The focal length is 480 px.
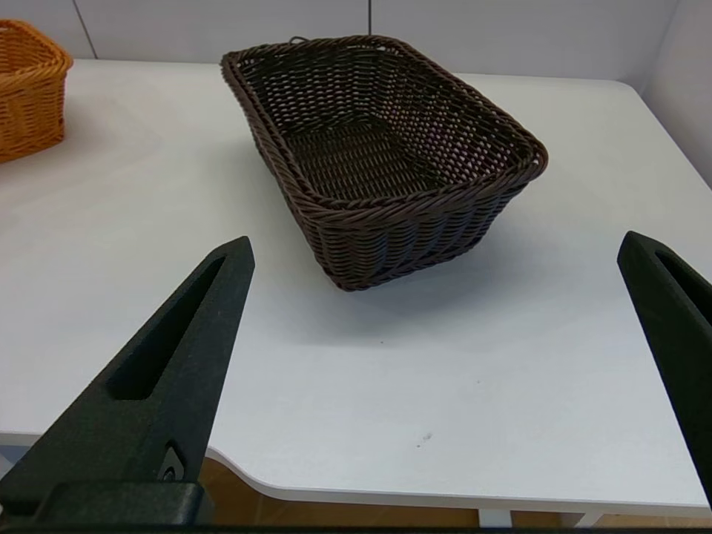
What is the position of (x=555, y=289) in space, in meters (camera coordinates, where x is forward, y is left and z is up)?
(0.389, -0.168, -0.019)

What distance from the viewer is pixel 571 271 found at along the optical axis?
0.406 metres

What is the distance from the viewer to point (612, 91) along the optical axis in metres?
0.688

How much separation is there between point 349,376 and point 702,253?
346 mm

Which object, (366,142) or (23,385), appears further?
(366,142)

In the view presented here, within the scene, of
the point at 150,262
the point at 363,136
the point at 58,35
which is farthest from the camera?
the point at 58,35

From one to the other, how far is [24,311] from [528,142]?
1.359ft

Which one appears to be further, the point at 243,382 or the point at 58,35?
the point at 58,35

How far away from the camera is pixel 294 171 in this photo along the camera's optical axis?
34.2 centimetres

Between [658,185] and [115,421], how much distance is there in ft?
1.896

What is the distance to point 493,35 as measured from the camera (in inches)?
27.11

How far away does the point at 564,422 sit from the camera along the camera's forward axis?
30.0 cm

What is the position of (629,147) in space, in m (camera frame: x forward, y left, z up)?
(0.565, -0.337, 0.148)

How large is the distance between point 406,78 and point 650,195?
0.288m

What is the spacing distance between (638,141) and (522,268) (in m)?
0.311

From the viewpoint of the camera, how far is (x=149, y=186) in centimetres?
52.0

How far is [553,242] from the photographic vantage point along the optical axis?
0.435 meters

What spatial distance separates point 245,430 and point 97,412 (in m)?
0.246

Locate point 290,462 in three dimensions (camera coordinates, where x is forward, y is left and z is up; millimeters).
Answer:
(290, 39, -117)

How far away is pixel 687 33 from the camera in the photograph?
59.8 centimetres

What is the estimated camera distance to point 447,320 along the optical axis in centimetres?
36.9

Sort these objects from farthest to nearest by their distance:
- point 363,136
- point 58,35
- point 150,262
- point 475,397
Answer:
point 58,35 > point 363,136 > point 150,262 > point 475,397
